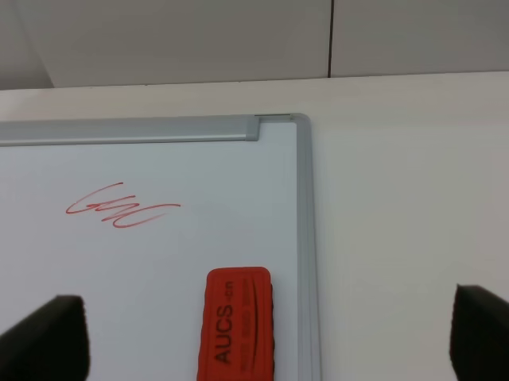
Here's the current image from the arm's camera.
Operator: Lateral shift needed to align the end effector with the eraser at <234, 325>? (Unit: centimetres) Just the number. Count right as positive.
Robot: -1.3
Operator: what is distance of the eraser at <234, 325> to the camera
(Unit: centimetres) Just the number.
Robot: 37.6
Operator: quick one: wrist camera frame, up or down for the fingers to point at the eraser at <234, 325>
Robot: down
